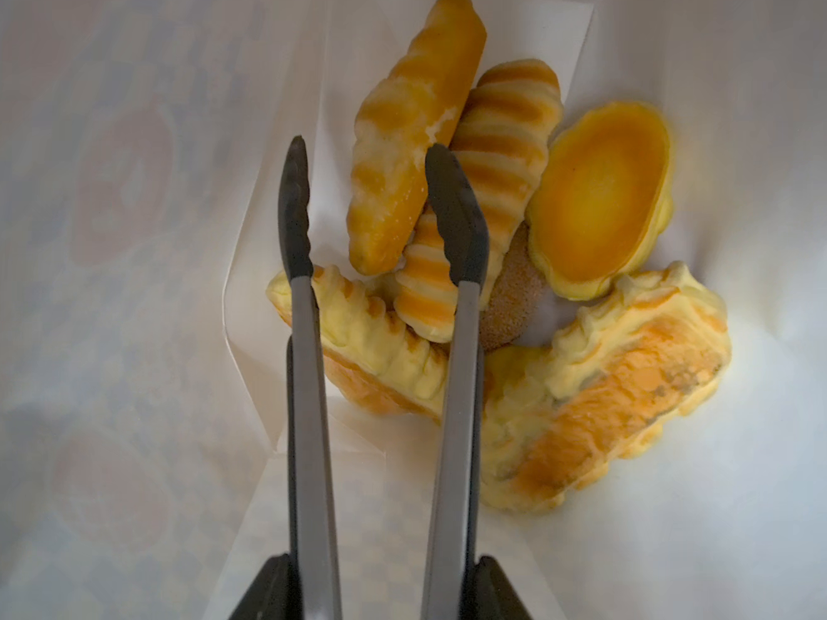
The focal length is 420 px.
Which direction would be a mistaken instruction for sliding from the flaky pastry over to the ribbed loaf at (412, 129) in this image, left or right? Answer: right
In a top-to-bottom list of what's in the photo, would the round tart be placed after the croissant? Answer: no
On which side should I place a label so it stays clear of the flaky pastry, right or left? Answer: left
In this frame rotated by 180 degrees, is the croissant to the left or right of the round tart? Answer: right
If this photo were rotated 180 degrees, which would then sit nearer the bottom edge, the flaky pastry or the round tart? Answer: the round tart
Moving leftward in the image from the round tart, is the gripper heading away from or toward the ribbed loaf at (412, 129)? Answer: toward
